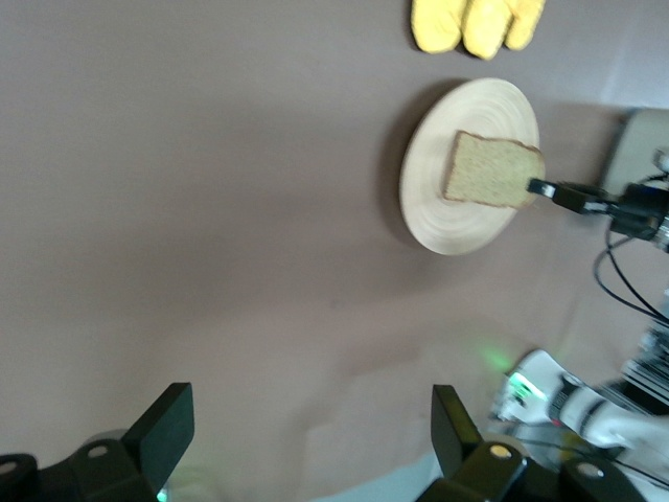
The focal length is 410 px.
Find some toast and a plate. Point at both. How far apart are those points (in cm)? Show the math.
Toast: pixel (492, 172), depth: about 71.0 cm
Plate: pixel (443, 213), depth: about 72.2 cm
Difference in the image plane: about 11.1 cm
Depth difference = 72.2 - 71.0 = 1.2 cm
Total distance = sqrt(difference in the image plane^2 + depth difference^2) = sqrt(11.1^2 + 1.2^2) = 11.2 cm
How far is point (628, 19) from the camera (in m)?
0.79
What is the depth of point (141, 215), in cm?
49.9
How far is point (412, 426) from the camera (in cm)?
97.2
